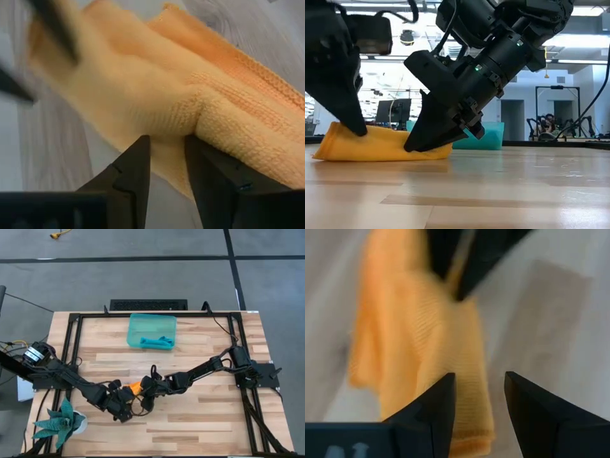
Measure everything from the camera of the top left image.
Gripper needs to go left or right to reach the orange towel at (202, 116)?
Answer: Right.
